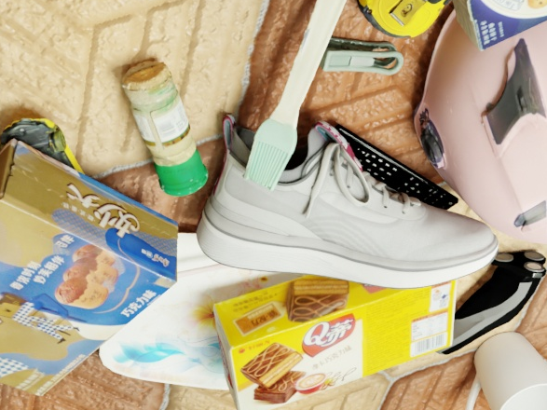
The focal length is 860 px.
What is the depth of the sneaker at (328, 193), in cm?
73.8
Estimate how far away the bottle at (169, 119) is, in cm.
69.0
